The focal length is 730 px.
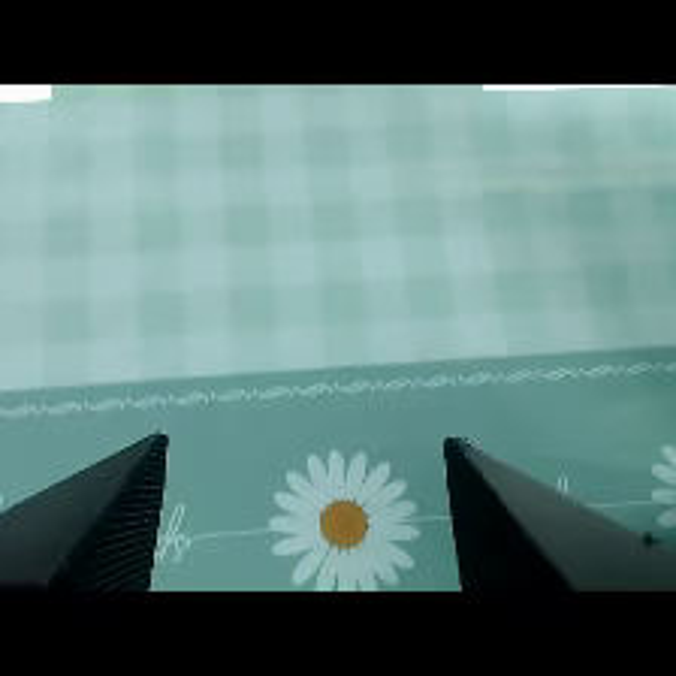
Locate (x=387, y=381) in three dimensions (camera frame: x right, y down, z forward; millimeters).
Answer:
(61, 27, 608)

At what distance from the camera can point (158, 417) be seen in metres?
0.596

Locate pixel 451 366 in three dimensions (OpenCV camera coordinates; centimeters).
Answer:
(11.5, 1.4, 61.3)

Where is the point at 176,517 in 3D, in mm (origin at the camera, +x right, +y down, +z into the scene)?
(-110, 134, 577)

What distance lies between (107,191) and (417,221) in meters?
0.279

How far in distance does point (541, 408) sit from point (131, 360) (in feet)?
1.134

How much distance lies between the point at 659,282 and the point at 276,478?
376mm

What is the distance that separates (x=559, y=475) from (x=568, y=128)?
325 millimetres

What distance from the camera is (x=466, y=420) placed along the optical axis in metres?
0.601

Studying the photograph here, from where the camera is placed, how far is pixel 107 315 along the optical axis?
618 millimetres

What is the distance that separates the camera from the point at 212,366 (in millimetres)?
608

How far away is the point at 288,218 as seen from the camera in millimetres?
646

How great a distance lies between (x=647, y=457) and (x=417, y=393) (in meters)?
0.195

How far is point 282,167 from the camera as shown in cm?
66.0

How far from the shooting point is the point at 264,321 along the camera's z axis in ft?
2.033

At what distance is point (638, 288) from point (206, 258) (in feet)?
1.243

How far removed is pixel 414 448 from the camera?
594 mm

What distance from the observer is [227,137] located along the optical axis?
0.666m
